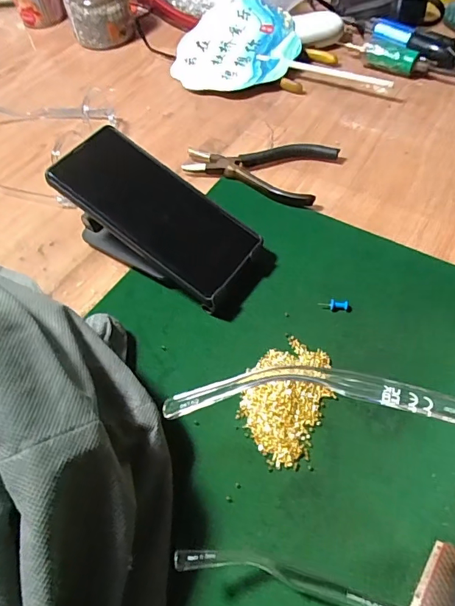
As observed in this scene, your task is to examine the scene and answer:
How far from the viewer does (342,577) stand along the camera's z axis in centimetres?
24.1

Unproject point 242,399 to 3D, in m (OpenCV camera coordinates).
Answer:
(0.010, 0.065, 0.300)

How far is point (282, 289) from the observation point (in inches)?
13.89

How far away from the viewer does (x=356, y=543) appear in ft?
0.823

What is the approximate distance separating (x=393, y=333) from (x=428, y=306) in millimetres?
37

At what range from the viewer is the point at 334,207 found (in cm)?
40.2

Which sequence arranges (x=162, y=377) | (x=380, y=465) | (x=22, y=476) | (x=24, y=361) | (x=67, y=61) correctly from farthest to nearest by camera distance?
(x=67, y=61) > (x=162, y=377) > (x=380, y=465) > (x=24, y=361) > (x=22, y=476)

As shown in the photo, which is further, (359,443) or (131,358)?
(131,358)

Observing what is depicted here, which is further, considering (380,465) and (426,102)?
(426,102)

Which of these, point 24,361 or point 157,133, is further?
point 157,133

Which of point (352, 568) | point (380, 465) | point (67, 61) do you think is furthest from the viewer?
point (67, 61)

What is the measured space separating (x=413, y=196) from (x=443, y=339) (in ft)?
0.496

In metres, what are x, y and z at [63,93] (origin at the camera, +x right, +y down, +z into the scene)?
(-0.203, -0.259, 0.556)

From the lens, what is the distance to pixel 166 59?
57.6 cm

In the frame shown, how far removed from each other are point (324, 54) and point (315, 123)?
0.405 feet

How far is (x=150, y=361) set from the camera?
1.076 ft

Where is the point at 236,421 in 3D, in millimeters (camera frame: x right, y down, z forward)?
(6, 79, 295)

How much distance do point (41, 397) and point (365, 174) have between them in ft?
1.157

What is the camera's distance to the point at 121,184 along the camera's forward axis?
0.357 meters

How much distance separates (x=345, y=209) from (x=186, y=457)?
0.254 metres

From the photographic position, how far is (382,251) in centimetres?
36.7

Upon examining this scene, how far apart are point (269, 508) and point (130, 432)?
3.75 inches

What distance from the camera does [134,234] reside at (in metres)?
0.340
